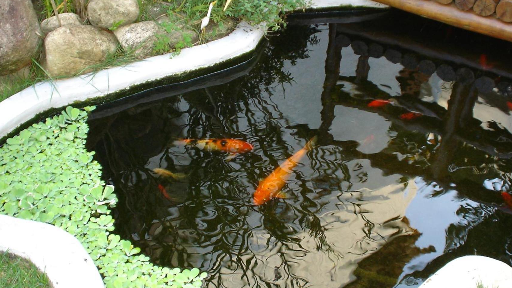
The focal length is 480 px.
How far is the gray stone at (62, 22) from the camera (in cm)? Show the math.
Edges: (40, 28), (79, 17)
Physical span ≈ 32.8 cm
Apparent span = √((79 - 40)² + (28 - 17)²) = 41 px
Distance = focal length × physical span / apparent span = 480 × 32.8 / 41 = 384.0 cm
